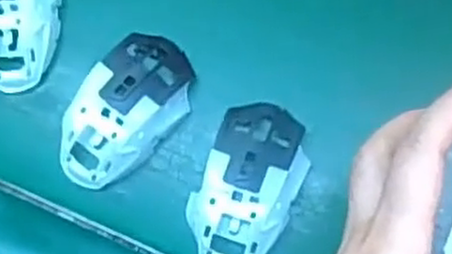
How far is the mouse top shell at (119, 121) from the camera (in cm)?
52.1
